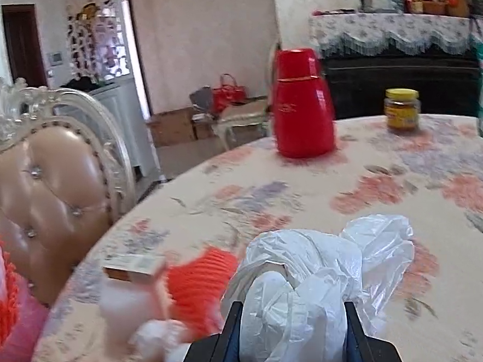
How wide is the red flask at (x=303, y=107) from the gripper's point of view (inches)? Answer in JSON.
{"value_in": 5.0}
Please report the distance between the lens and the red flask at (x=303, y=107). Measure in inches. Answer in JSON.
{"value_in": 26.3}
